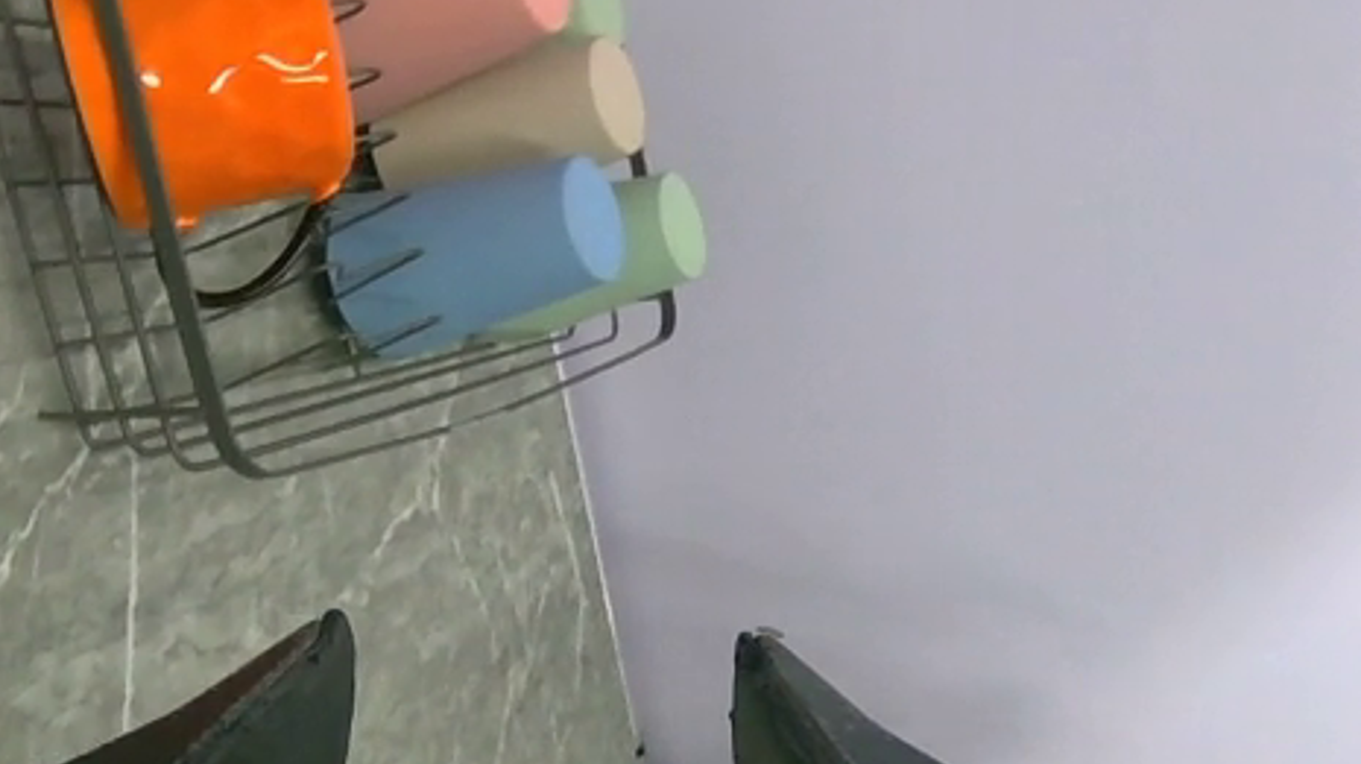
Question: If the picture were rotated 90 degrees to the left, would the light blue cup sit below or above the orange mug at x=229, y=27?
Answer: above

Question: Trading the positions of the orange mug and the light blue cup, which of them, the orange mug or the light blue cup, moves to the left?
Answer: the light blue cup

